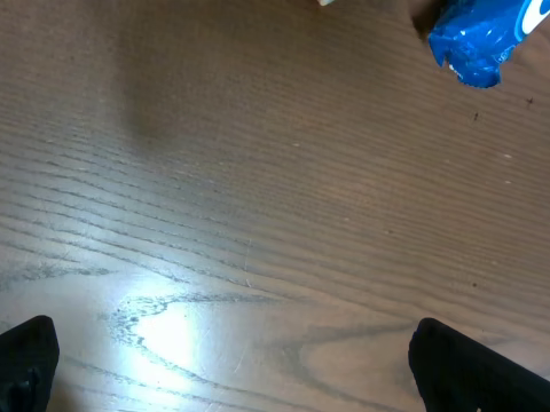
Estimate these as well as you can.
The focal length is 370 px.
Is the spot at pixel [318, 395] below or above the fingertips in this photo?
below
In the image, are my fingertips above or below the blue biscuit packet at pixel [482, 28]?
below
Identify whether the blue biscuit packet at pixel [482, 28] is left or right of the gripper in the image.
right
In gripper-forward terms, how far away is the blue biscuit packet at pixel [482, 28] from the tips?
0.133 metres
